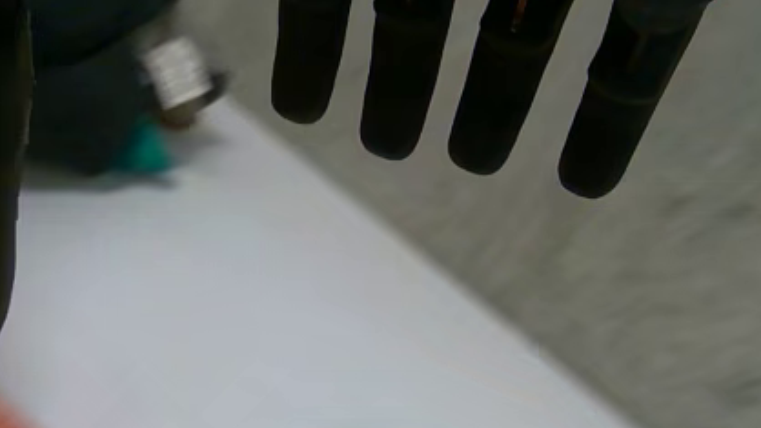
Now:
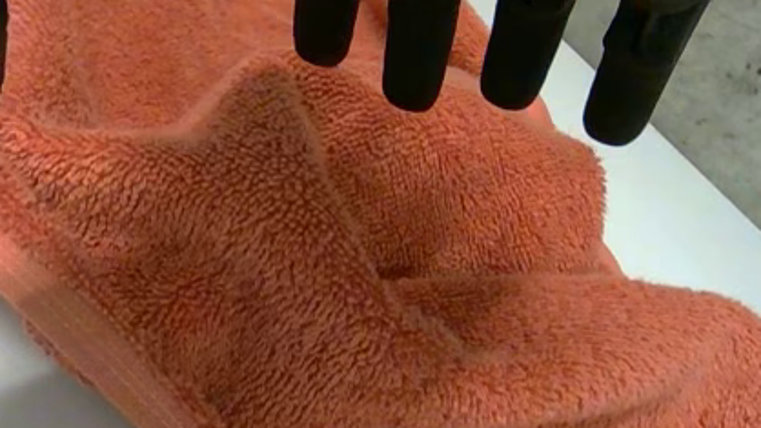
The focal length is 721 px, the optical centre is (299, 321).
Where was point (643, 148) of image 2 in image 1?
out of view
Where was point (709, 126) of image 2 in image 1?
out of view
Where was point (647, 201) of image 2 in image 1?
out of view
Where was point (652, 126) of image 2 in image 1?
out of view
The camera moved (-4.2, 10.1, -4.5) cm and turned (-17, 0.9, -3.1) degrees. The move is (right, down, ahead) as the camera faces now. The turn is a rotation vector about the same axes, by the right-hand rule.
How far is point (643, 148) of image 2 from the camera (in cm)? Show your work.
Match in image 1: out of view, so can't triangulate
Depth by eye ≈ 54.5 cm
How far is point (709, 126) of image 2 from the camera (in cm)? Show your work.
Match in image 1: out of view, so can't triangulate
Depth by eye ≈ 57.0 cm
